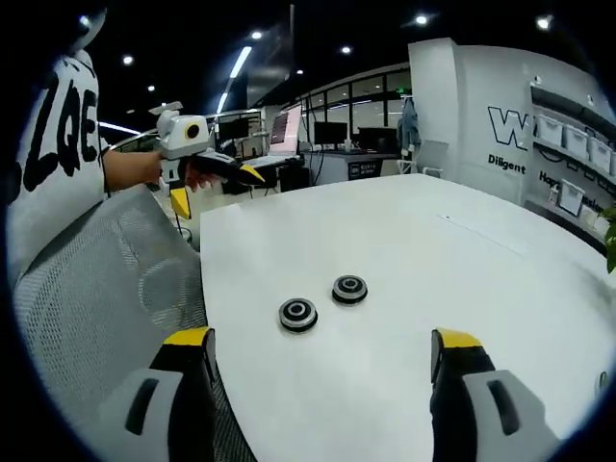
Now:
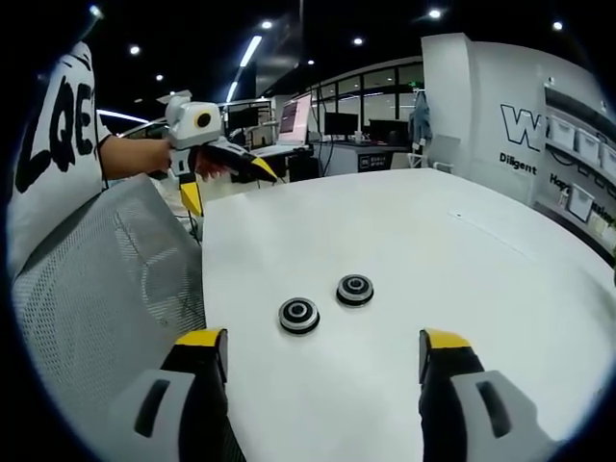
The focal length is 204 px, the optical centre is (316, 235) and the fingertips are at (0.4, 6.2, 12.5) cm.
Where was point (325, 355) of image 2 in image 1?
[324, 353]
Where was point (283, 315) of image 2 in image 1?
[283, 314]
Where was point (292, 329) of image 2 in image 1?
[291, 327]
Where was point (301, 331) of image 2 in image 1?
[300, 329]
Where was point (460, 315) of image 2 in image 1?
[455, 311]
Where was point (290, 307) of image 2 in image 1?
[289, 307]
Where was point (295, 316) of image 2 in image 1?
[295, 314]
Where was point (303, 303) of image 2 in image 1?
[302, 303]
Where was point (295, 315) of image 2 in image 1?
[295, 314]
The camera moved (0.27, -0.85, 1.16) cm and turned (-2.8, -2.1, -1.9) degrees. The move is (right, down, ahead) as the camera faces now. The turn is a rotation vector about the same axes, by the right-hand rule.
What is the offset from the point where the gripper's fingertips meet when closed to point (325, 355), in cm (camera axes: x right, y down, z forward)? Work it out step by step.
In image 1: (324, 353)
Lens distortion: too large to triangulate
Depth by eye ≈ 17.6 cm
Right of the camera ≈ 0.9 cm
Down from the camera ≈ 11.8 cm
Offset = (right, down, depth) - fingertips = (0.9, 11.8, 17.6) - (0.4, 6.2, 12.5) = (0.5, 5.6, 5.1) cm
Would the fingertips close on that exact spot? no
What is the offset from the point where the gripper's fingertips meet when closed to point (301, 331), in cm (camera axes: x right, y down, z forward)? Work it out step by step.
In image 1: (300, 329)
Lens distortion: small
With the camera's turn undone = (300, 329) rotated by (2.8, 2.1, 1.9) degrees = (305, 317)
Shift in y = 317 - 331 = -14 px
Pixels from centre = 317 - 235 = 82 px
Depth = (focal length * move down - pixels from centre * move ahead) / shift = (204 * (-0.85) - 82 * 1.16) / (-14) = (-173.4 - 95.12) / (-14) = -268.52 / (-14) = 19.2 cm
Right of the camera ≈ -1.6 cm
Down from the camera ≈ 9.8 cm
Offset = (right, down, depth) - fingertips = (-1.6, 9.8, 19.2) - (0.4, 6.2, 12.5) = (-2.0, 3.6, 6.7) cm
Would the fingertips close on that exact spot? no
